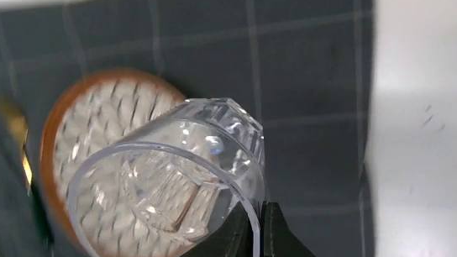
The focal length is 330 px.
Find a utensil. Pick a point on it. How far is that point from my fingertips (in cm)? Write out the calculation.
Where the fingertips would meet: at (258, 209), depth: about 14.9 cm
Utensil: at (7, 108), depth: about 38.5 cm
Forward = object depth - fingertip depth = 38.5 - 14.9 = 23.6 cm
Right of the fingertips: about -30.6 cm
Down from the fingertips: about -8.8 cm
Distance = sqrt(forward^2 + right^2 + down^2) = sqrt(23.6^2 + (-30.6)^2 + (-8.8)^2) = 39.6 cm
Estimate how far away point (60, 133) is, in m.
0.347
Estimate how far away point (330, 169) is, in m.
0.319
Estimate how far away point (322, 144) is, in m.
0.317
